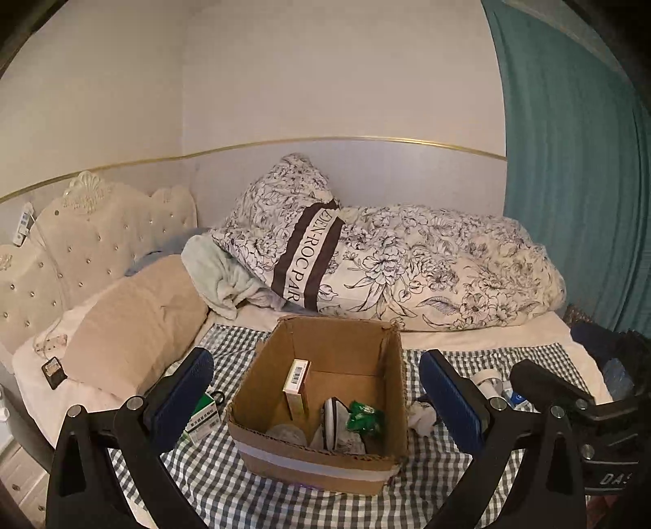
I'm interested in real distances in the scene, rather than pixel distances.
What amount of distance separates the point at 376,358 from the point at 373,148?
1.105 meters

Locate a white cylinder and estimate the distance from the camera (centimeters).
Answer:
(486, 379), 38.9 centimeters

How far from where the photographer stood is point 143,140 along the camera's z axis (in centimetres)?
111.5

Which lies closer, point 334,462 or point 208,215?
point 334,462

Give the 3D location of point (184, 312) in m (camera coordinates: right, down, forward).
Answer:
(-0.368, 0.092, 0.637)

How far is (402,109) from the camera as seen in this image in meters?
1.041

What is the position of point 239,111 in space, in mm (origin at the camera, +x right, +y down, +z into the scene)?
(-471, -1044, 1259)

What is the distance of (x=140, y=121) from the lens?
3.433 ft

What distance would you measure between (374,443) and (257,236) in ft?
2.100

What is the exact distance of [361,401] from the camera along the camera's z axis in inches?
17.80

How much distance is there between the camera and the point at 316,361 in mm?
525

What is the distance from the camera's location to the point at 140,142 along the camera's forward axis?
1101mm

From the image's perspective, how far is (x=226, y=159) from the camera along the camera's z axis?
1.405 metres

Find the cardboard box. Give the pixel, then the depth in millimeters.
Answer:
(322, 463), 232 millimeters

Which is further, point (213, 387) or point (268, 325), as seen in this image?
point (268, 325)

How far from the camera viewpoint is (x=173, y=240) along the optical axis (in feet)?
4.347

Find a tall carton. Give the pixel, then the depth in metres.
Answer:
(296, 386), 0.374 metres

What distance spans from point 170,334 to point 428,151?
4.467 ft

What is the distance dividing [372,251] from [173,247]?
107.5 cm

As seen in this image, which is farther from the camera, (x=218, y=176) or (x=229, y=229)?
(x=218, y=176)

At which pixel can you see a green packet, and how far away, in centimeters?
(363, 419), 38.5 centimeters
